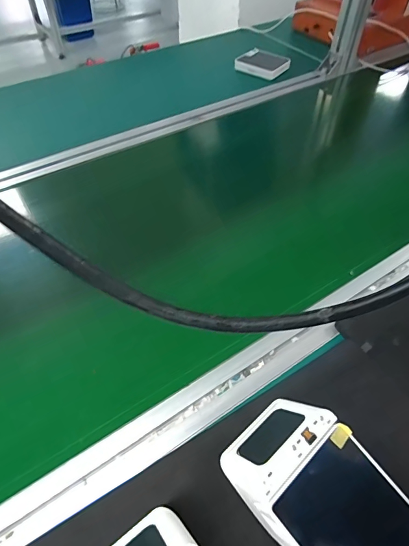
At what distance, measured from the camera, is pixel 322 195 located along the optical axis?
123.6cm

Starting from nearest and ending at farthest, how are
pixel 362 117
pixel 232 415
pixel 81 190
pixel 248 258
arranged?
pixel 232 415, pixel 362 117, pixel 248 258, pixel 81 190

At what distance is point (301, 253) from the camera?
1.381 meters

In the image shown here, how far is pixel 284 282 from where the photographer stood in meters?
1.459

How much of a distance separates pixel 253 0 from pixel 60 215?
5.679 feet

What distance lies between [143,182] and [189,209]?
15.13 inches

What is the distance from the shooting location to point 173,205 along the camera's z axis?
274.6 centimetres

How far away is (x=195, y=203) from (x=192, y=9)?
1.170 meters

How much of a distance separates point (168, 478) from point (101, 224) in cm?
257.8

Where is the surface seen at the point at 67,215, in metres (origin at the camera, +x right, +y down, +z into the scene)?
(-0.962, -0.403, 2.619)

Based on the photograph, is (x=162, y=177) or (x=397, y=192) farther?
(x=162, y=177)

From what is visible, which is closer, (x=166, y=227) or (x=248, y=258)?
(x=248, y=258)

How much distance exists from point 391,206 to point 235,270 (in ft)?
2.126

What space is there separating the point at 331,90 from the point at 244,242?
81.3cm

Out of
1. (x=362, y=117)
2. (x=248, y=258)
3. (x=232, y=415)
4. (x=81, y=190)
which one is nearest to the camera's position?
(x=232, y=415)

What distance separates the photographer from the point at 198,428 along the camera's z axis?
339 mm

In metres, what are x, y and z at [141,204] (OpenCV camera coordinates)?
(-0.463, -0.501, 2.735)

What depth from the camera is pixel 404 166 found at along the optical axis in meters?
1.131

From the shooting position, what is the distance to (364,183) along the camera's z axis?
1182 mm

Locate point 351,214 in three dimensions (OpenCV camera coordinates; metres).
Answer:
(0.473, -0.189, 1.202)

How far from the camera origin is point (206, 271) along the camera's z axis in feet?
5.523

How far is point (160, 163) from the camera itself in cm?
261.8

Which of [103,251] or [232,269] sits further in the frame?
[103,251]
